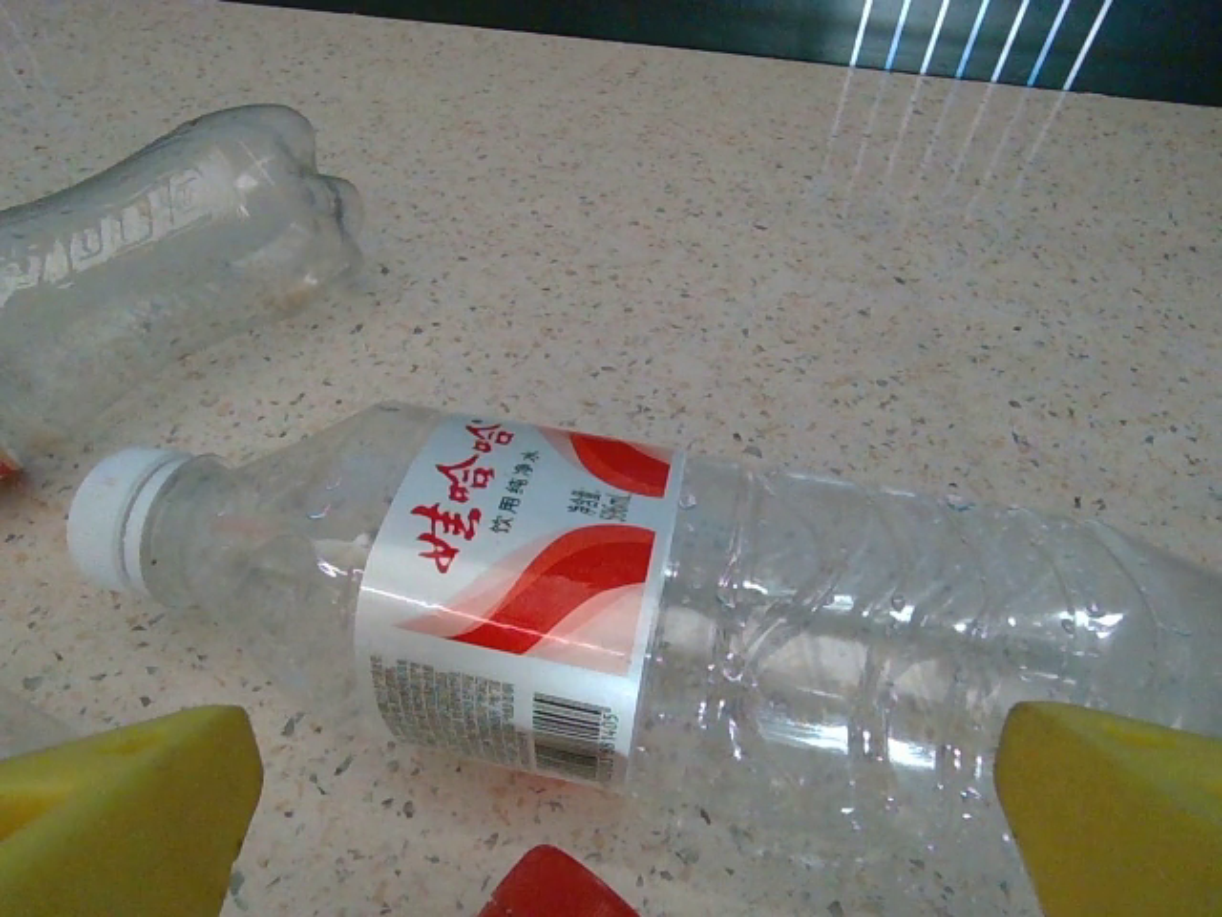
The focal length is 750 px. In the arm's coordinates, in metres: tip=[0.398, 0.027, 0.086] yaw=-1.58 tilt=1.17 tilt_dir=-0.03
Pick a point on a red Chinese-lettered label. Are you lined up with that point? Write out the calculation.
Red Chinese-lettered label: pixel (516, 574)
Going straight down, the gripper lands at: (604, 881)
Gap right in the picture ≈ -0.016 m
Gap up in the picture ≈ 0.032 m
Picture right, in the arm's axes = (cos(yaw), sin(yaw)) = (cos(-1.58), sin(-1.58)) = (-0.009, -1.000)
Picture up, in the arm's axes = (-sin(yaw), cos(yaw)) = (1.000, -0.009)
Move = gap right × picture right + gap up × picture up = -0.016 × (-0.009, -1.000) + 0.032 × (1.000, -0.009) = (0.032, 0.016) m
Target = tip + move = (0.398, 0.027) + (0.032, 0.016) = (0.430, 0.043) m
Length of the move = √(0.032² + 0.016²) = 0.036 m
Lined up (within 0.02 m)? 0.036 ≥ 0.02, so no
